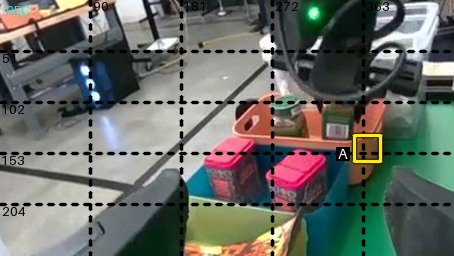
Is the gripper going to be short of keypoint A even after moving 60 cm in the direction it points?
No
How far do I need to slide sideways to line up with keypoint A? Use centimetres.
14.2 cm to the right
